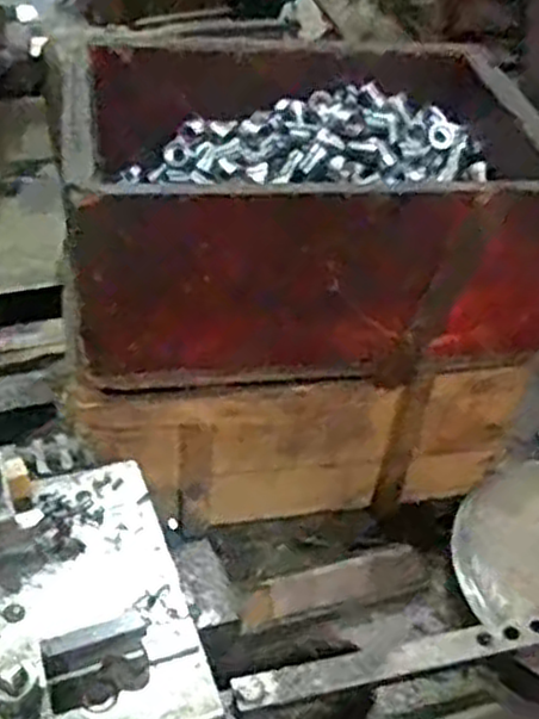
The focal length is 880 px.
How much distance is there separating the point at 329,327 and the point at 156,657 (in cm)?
27.7

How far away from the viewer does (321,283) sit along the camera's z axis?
23.70 inches

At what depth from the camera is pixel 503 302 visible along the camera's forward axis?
646 mm

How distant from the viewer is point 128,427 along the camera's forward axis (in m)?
0.650

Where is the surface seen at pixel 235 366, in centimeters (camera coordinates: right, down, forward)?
(-2.4, 0.6, 63.2)

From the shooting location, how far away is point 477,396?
2.303 ft

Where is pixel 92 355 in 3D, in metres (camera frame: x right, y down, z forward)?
(-0.122, -0.002, 0.605)

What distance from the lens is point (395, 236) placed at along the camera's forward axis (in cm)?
58.9

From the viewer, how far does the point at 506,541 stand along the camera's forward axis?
58.7 centimetres

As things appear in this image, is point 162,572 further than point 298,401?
No

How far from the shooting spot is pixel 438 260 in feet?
1.995

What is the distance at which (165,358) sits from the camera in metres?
0.611

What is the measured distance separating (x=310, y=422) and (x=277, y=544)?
131mm

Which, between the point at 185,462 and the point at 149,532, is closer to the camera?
the point at 149,532

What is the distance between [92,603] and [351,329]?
0.905 feet

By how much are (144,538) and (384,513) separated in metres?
0.335

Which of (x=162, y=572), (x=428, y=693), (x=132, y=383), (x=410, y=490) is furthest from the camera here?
(x=410, y=490)

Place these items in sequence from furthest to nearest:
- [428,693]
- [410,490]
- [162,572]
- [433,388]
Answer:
[410,490]
[433,388]
[428,693]
[162,572]

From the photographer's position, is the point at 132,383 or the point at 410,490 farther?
the point at 410,490

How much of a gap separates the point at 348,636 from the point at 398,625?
0.034 m

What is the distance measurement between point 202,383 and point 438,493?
0.859 ft

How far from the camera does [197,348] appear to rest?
2.011 ft

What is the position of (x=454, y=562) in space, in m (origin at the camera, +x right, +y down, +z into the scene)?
(0.124, 0.136, 0.581)
